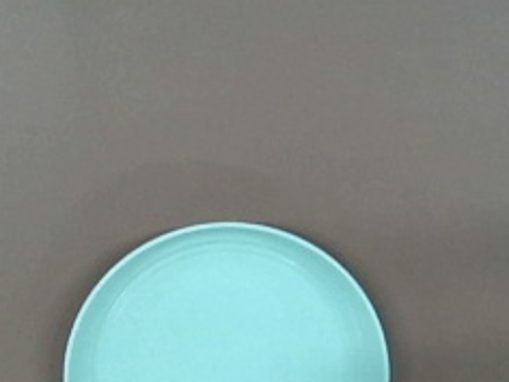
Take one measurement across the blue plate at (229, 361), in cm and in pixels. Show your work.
Physical size ≈ 19.7 cm
Opposite edges: (65, 376), (387, 376)
Size in the image = 387 - 65 = 322 px
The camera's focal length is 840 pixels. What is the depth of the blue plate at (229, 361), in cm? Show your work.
Depth = focal length * physical size / size in the image = 840 * 19.7 / 322 = 51.4 cm
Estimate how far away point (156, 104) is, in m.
0.497
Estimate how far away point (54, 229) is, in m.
0.510
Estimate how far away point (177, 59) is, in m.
0.492
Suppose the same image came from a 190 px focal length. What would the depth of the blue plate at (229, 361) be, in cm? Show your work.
Depth = focal length * physical size / size in the image = 190 * 19.7 / 322 = 11.6 cm
